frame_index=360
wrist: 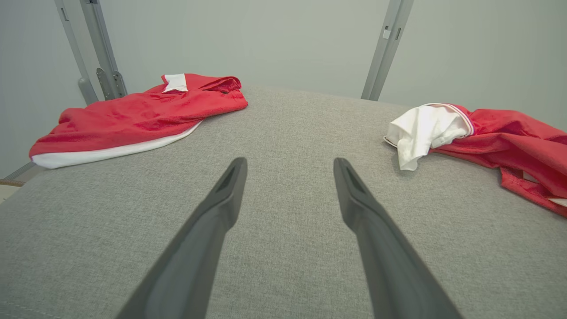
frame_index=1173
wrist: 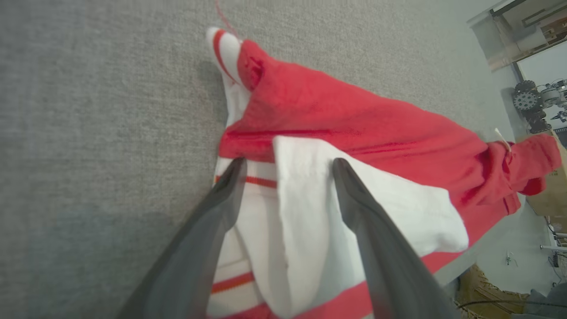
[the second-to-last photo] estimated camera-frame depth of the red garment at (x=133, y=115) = 0.326 m
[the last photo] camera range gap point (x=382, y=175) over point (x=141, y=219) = 0.044 m
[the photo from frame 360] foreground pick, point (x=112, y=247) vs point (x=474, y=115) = Point (x=112, y=247)
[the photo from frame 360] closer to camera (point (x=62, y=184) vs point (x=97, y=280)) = Point (x=97, y=280)
